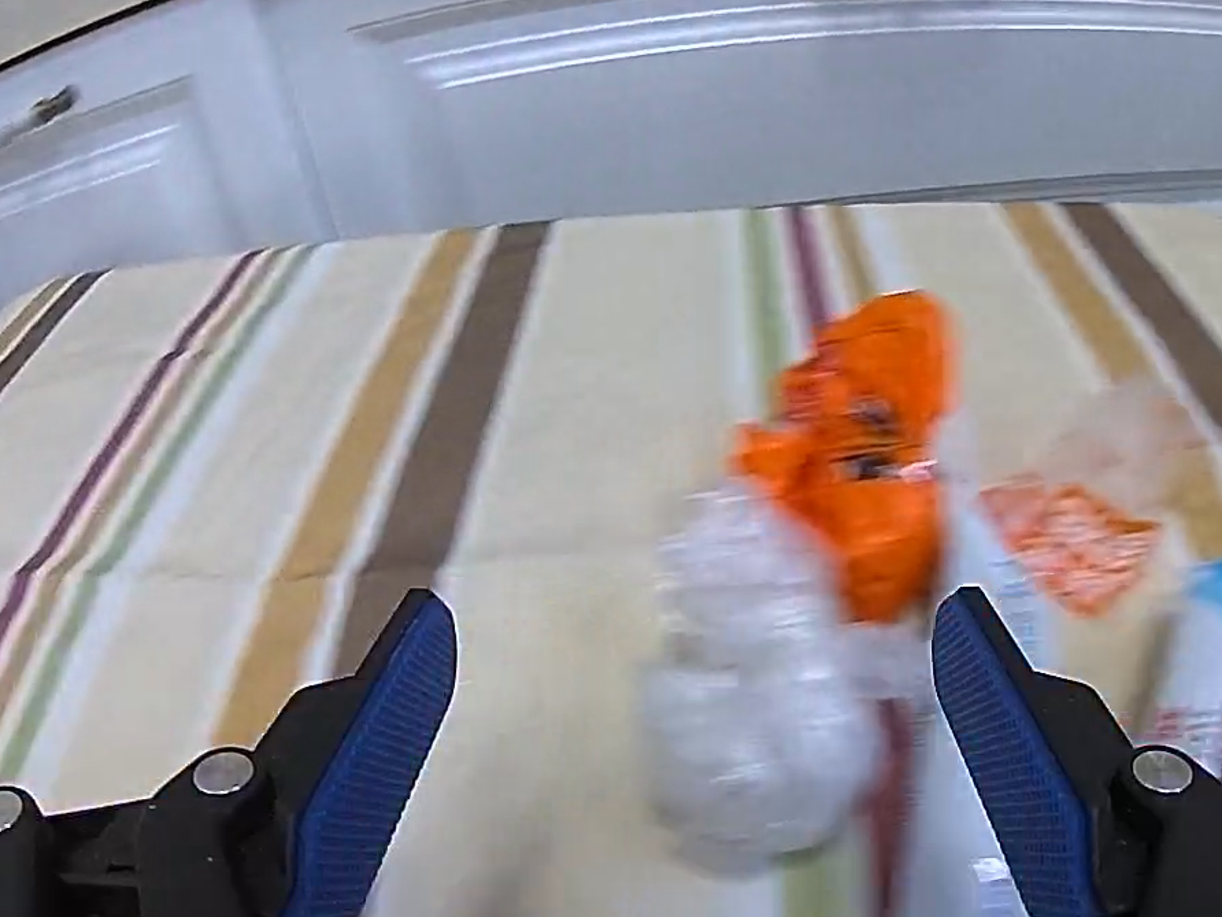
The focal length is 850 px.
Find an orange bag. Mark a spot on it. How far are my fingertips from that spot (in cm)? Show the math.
Where the fingertips would meet: at (697, 612), depth ≈ 13.1 cm
Orange bag: at (843, 454), depth ≈ 22.1 cm
Forward = object depth - fingertip depth = 22.1 - 13.1 = 9.0 cm
Right of the fingertips ≈ 3.8 cm
Down from the fingertips ≈ -1.8 cm
Distance = √(forward² + right² + down²) = √(9.0² + 3.8² + (-1.8)²) = 9.9 cm
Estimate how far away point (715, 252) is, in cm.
38.3
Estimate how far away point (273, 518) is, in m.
0.269
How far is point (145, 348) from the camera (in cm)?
37.2
